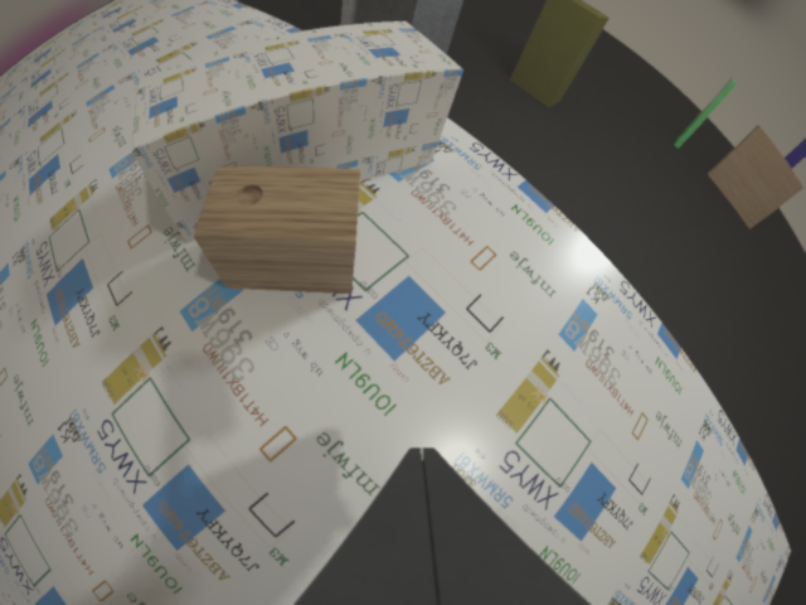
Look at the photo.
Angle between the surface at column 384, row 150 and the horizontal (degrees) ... 90
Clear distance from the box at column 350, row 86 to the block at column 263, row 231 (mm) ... 5
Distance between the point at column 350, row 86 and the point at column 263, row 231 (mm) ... 91
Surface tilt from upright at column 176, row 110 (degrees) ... 90
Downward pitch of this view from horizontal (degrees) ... 66
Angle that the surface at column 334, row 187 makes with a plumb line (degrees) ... 90
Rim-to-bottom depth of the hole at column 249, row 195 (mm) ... 4
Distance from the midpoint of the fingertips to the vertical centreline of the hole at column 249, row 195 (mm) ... 137
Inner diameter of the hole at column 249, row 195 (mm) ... 14
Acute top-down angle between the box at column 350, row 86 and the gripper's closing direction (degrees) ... 27
